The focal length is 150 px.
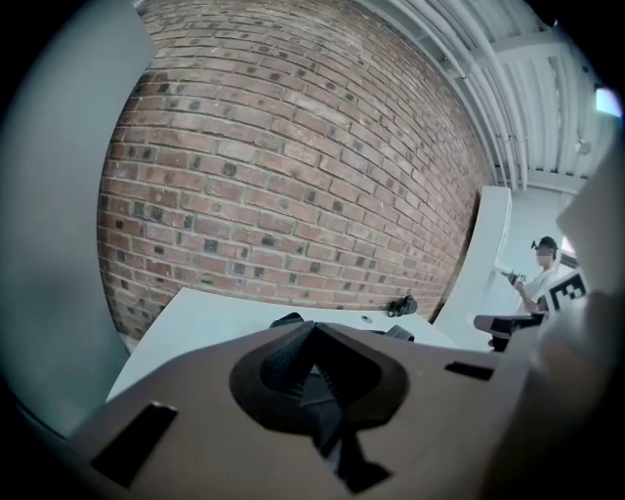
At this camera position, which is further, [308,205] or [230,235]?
[308,205]

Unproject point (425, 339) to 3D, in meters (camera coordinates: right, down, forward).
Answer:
(0.526, 0.413, 0.522)

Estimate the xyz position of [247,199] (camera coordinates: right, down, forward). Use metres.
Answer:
(-0.189, -0.150, 0.404)

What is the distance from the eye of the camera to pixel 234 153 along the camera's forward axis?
352mm

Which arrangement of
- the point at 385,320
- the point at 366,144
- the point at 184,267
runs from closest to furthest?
1. the point at 184,267
2. the point at 366,144
3. the point at 385,320

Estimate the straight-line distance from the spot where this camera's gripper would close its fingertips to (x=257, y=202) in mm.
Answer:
401

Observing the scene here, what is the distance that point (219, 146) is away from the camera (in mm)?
331

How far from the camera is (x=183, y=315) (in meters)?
0.31

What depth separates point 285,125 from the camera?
1.205 ft

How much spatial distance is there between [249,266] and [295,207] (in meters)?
0.24

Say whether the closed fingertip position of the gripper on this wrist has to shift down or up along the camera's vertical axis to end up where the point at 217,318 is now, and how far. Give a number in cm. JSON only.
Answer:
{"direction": "down", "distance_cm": 14.6}

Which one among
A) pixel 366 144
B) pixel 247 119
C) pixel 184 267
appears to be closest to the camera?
pixel 247 119

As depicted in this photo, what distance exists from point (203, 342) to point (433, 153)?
1211mm

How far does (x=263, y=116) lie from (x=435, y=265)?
121.6 cm

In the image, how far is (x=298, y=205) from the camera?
1.497ft

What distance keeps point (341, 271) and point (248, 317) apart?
1.243 ft

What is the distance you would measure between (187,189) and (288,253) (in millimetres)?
372

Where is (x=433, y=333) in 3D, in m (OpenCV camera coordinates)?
(0.634, 0.436, 0.581)

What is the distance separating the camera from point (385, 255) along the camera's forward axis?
63.9 centimetres

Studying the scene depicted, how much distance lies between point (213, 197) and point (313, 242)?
34.9 cm

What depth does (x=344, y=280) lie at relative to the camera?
0.60m

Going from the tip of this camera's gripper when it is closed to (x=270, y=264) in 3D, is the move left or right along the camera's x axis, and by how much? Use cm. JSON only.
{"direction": "left", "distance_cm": 14.5}

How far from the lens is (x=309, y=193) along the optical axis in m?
0.46

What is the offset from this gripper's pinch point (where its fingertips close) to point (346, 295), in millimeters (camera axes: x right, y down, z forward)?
(145, 148, 523)

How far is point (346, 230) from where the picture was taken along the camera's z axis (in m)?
0.54

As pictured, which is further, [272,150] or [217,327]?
[272,150]
